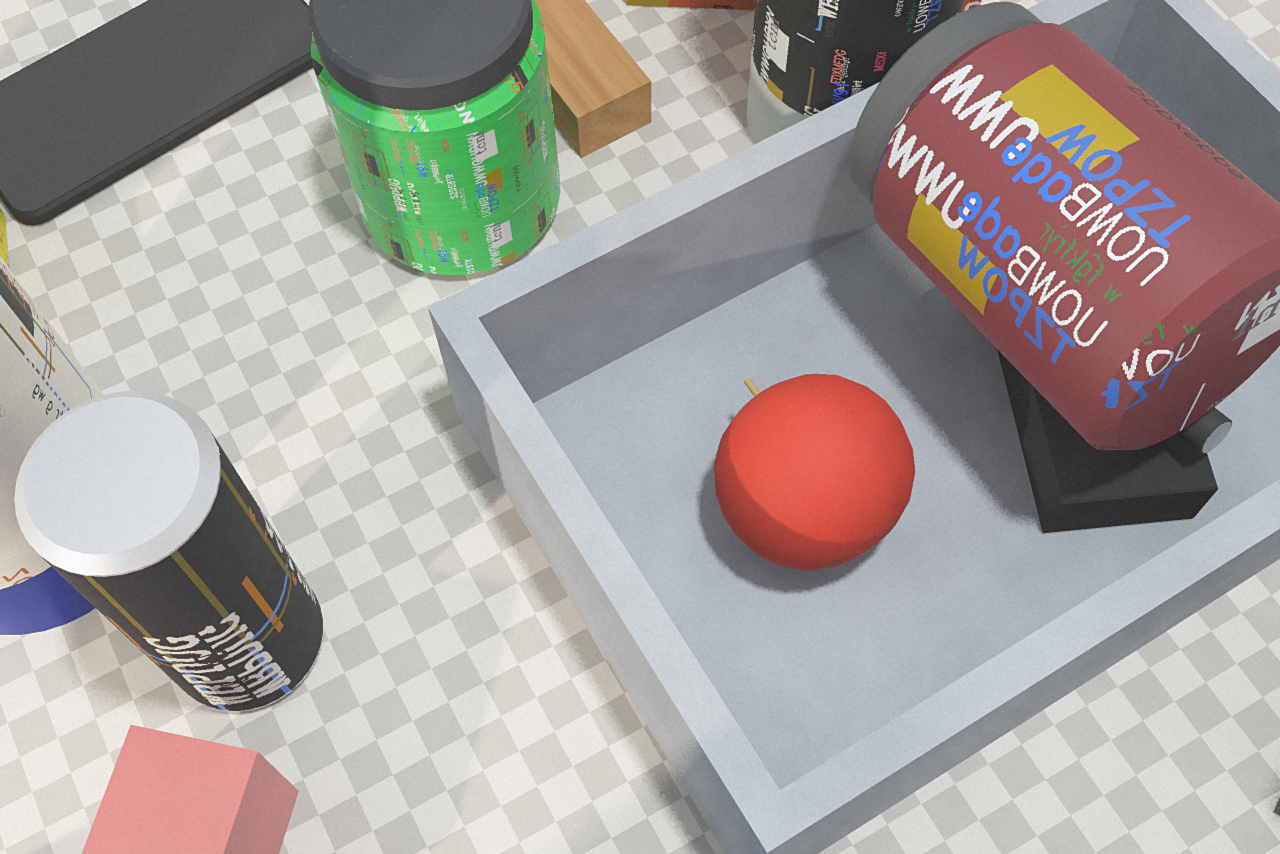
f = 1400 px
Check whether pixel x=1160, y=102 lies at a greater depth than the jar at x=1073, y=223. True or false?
true
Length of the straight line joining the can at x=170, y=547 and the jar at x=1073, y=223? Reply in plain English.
Roughly 26.5cm in a straight line.
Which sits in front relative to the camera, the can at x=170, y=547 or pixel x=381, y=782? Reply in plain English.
Looks like the can at x=170, y=547.
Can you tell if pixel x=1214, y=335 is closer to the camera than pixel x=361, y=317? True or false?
true
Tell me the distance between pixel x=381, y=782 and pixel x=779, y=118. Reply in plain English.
It's about 28.6cm.
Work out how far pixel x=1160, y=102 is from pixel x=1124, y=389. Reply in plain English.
Straight line: 18.8cm.
